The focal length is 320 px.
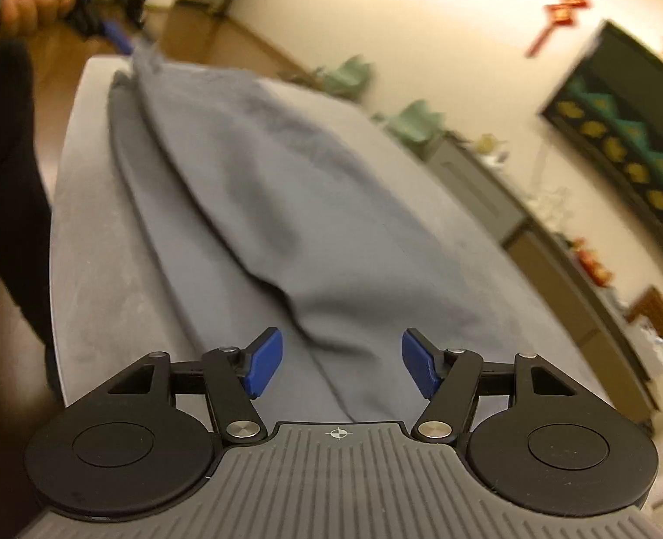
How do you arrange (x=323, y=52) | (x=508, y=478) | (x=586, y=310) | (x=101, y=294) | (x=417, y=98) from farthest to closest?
1. (x=323, y=52)
2. (x=417, y=98)
3. (x=586, y=310)
4. (x=101, y=294)
5. (x=508, y=478)

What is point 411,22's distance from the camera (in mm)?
1856

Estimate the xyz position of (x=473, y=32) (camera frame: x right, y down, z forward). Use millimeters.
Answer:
(918, -1568, 1557)

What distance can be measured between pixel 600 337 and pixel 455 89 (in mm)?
1699

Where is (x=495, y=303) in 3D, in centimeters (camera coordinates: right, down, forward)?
(22.1, 4.5, 39.8)

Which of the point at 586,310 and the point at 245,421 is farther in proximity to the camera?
the point at 586,310

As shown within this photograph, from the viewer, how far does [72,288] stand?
0.512ft

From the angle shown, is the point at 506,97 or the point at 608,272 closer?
the point at 608,272

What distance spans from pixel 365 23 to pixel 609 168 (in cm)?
217.4

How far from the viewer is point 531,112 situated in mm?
1462

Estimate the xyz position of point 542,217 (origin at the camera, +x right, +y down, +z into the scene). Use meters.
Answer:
(1.042, -0.259, 1.350)

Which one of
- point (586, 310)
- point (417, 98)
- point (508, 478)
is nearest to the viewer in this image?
point (508, 478)

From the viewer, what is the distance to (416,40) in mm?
1879

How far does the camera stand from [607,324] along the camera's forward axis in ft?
3.398

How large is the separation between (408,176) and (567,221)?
56.79 inches

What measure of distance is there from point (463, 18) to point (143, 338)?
2446mm

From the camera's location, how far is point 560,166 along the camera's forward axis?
140.9 centimetres

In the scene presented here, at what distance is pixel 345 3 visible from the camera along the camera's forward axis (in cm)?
223.0

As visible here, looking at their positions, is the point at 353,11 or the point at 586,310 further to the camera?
the point at 353,11

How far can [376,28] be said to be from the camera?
6.817 ft

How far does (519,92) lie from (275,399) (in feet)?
6.781

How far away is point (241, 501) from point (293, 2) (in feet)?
13.301

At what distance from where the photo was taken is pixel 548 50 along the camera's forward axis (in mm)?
1247
